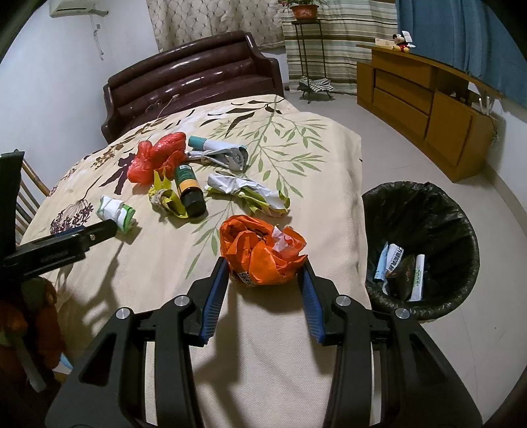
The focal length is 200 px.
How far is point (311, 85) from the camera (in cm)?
184.1
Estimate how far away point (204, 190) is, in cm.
20.6
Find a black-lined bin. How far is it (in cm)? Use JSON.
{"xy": [414, 216], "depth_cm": 30.3}
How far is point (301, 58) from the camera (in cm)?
180.8
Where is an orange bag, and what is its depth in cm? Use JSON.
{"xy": [262, 254], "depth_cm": 10.4}
